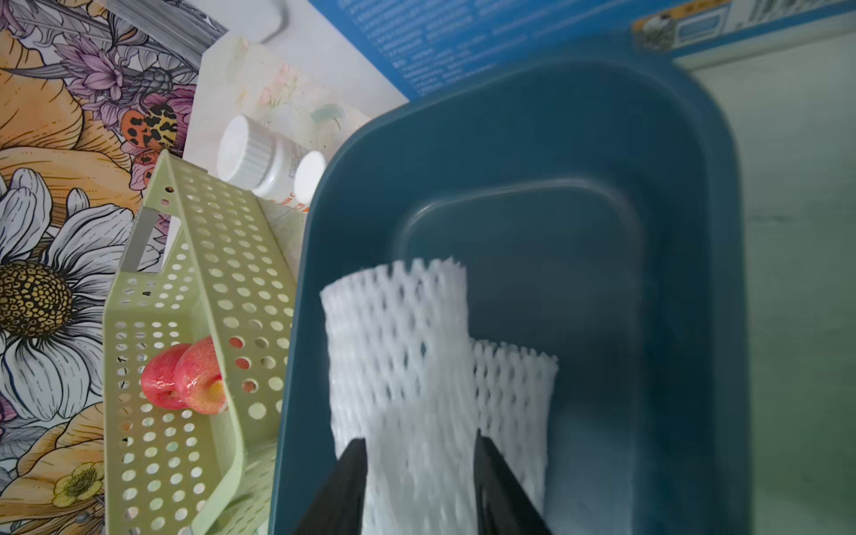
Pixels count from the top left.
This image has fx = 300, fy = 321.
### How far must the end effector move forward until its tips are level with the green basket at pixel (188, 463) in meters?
0.120

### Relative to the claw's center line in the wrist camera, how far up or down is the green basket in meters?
0.188 down

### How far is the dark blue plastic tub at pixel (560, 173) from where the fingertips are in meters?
0.129

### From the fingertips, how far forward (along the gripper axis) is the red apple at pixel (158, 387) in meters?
0.148

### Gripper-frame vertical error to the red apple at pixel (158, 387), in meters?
0.125 down

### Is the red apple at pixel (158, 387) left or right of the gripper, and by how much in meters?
0.251 left

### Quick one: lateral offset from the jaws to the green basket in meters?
0.225 left

